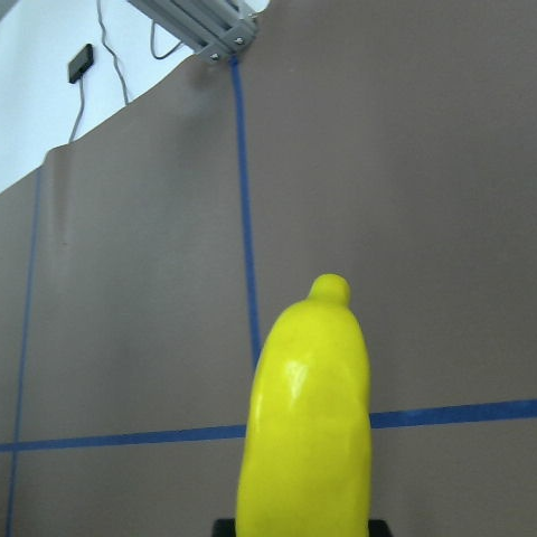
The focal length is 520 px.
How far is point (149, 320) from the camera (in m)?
0.498
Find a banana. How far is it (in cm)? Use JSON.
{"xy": [305, 470], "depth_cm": 12.9}
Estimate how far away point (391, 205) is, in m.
0.371
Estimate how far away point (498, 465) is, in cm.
29.5
